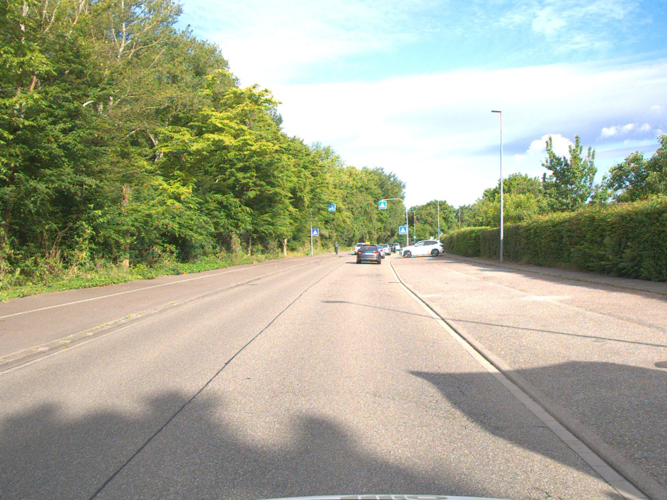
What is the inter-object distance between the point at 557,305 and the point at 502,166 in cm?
2459

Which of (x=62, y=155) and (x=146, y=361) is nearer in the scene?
(x=146, y=361)

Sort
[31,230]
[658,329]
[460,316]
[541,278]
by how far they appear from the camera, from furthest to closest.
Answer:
[541,278] → [31,230] → [460,316] → [658,329]

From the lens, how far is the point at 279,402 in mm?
6776

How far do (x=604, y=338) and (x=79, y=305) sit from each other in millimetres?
13465

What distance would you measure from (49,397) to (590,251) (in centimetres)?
2160

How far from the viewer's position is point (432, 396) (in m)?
7.02

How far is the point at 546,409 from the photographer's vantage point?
21.0ft

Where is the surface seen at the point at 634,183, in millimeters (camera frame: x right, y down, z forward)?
(11052, -2312, 24333)

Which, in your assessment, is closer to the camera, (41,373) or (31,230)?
(41,373)

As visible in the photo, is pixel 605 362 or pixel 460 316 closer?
pixel 605 362

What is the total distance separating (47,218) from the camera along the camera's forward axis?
24116mm

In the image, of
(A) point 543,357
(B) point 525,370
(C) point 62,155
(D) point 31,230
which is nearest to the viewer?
(B) point 525,370

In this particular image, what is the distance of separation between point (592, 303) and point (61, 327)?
1115cm

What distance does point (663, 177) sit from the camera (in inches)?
881

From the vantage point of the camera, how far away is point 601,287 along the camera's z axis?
1838 centimetres

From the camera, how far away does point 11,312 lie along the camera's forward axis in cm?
1610

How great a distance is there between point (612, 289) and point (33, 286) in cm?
1752

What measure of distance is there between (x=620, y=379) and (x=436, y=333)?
4514 mm

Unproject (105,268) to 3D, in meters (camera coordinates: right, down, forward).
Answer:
(-9.48, 0.74, 28.39)

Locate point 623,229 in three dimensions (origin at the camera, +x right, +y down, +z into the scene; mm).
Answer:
(9509, -636, 21702)

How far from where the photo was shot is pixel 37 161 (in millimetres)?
20562

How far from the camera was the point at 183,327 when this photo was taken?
13.8 m
